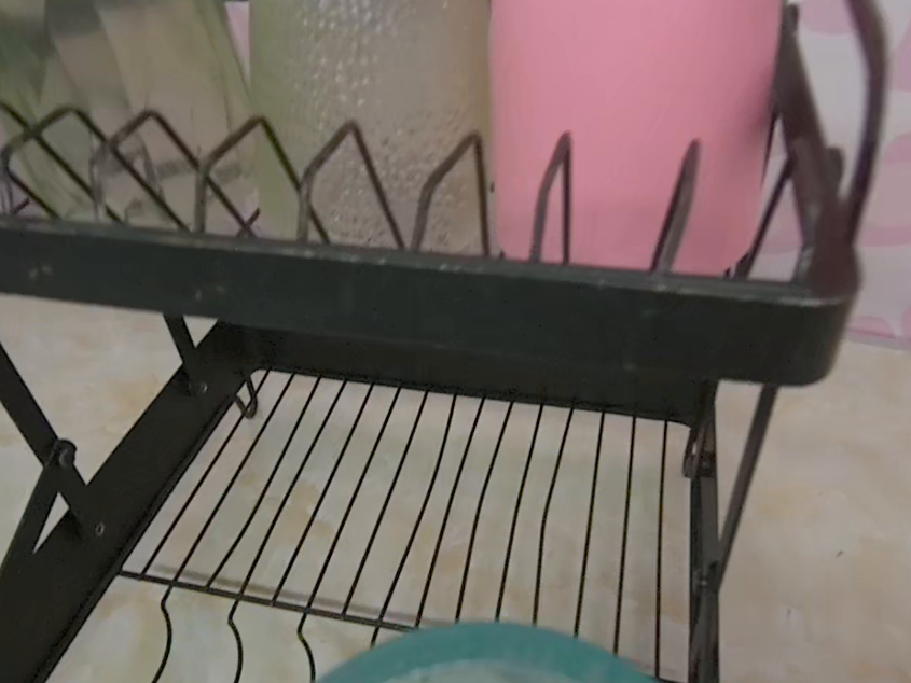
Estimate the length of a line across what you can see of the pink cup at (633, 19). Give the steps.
True size ≈ 6.8 cm
Opposite edges: (491, 14), (777, 25)
Size in pixels = √((777 − 491)² + (25 − 14)²) = 286 px
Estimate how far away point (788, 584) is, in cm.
35.8
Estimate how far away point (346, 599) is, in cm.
35.2
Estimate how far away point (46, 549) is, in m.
0.306
